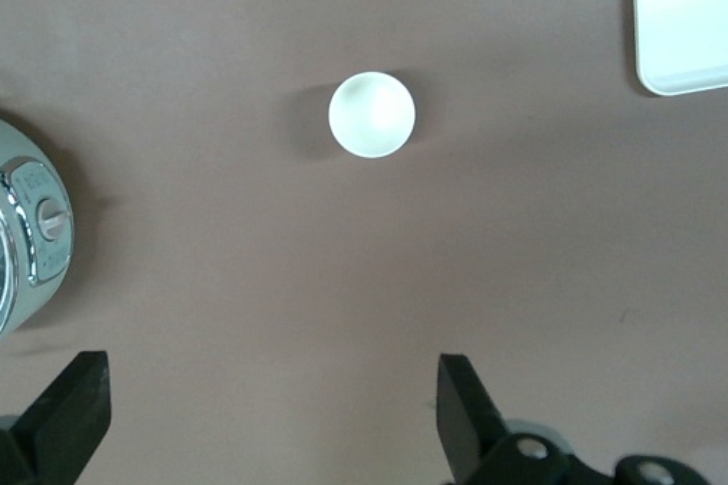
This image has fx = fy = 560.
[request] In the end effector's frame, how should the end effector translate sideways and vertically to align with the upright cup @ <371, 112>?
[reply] right: 6.9 cm; up: 8.7 cm
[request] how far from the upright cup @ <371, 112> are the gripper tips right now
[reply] around 38.3 cm
